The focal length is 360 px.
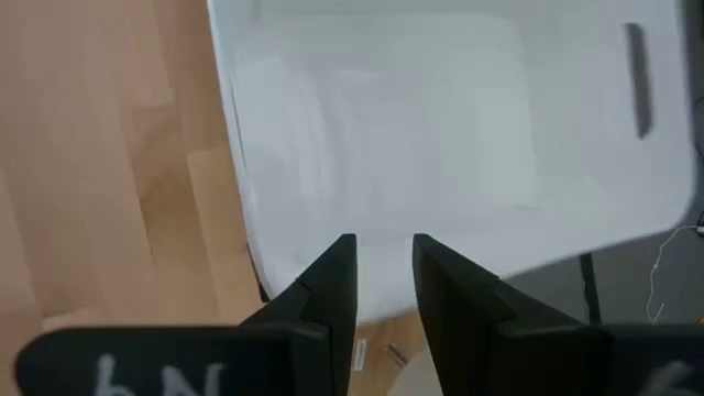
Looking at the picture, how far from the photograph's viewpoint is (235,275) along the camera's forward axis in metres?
0.357

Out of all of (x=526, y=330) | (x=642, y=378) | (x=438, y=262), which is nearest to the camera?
(x=642, y=378)

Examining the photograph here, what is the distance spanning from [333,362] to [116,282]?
33.6 cm

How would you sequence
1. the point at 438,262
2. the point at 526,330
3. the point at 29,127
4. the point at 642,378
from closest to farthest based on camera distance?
the point at 642,378
the point at 526,330
the point at 438,262
the point at 29,127

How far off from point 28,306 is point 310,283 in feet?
1.170

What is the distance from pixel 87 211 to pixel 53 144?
6.3cm

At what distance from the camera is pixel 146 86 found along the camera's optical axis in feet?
1.077

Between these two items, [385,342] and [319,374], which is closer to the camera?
[319,374]

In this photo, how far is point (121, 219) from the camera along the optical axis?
0.323 metres

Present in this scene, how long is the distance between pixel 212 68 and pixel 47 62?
0.133 meters

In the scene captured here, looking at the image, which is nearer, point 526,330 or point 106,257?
point 526,330

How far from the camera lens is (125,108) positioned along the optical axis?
0.323 m

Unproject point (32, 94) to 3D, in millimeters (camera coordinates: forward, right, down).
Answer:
(300, -270, -89)

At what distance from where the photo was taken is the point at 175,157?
1.106ft

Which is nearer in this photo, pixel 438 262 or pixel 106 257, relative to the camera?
pixel 438 262

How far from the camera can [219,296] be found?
35.2 centimetres

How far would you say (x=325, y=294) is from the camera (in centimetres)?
6.9

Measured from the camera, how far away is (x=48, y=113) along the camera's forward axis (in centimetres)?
30.4

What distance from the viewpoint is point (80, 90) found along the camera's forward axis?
311 millimetres

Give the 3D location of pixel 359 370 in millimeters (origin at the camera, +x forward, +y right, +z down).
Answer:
(337, 8, 161)

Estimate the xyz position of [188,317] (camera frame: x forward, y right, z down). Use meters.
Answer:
(0.343, -0.157, 0.114)

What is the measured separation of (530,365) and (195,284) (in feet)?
1.144

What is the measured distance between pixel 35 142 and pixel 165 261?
14.6cm
